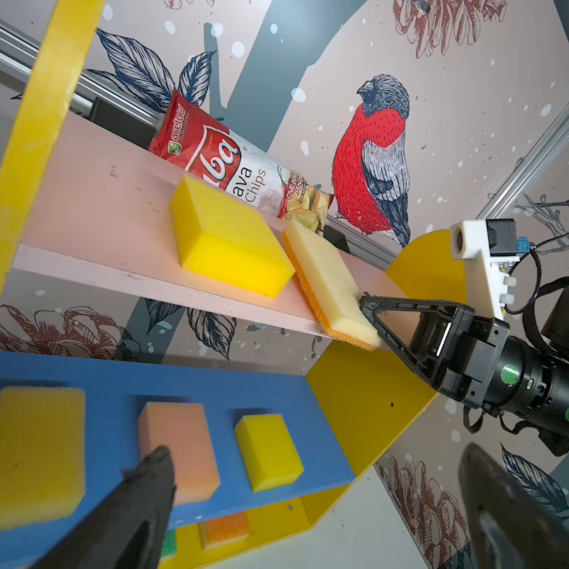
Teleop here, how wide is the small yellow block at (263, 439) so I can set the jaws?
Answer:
7.4 cm
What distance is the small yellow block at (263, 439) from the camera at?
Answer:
44.5 cm
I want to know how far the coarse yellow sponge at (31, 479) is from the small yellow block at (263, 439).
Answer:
24.6 cm
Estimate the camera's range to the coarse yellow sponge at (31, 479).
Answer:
27.2 cm
